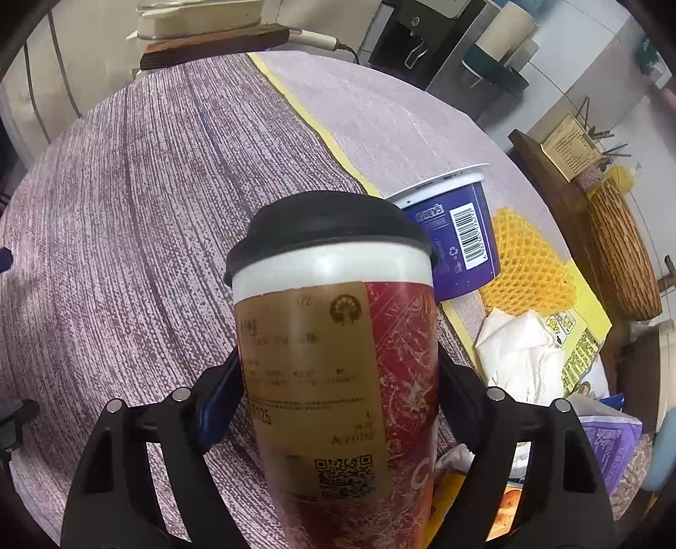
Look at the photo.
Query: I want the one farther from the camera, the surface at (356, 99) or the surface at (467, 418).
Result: the surface at (356, 99)
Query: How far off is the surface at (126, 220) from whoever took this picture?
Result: roughly 13.3 centimeters
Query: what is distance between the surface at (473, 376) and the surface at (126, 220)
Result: roughly 21.7 centimeters
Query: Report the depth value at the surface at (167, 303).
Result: roughly 12.7 centimeters
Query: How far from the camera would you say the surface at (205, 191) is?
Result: roughly 15.8 centimeters
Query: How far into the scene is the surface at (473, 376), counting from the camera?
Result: roughly 8.4 centimeters
